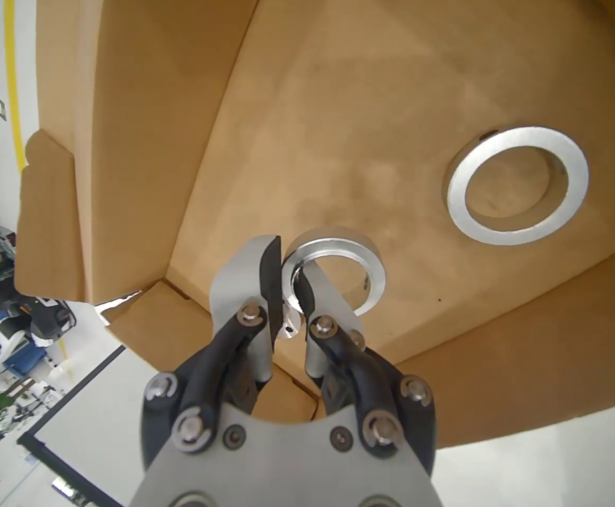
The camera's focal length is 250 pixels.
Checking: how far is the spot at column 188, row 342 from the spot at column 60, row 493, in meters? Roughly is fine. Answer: 4.78 m
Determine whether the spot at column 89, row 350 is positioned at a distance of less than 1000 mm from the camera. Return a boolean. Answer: false
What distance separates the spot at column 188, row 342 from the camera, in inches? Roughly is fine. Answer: 9 in
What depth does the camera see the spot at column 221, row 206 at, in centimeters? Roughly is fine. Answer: 18 cm
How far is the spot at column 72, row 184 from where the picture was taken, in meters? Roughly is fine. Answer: 0.25 m
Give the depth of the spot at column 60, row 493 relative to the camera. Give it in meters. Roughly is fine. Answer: 2.48 m
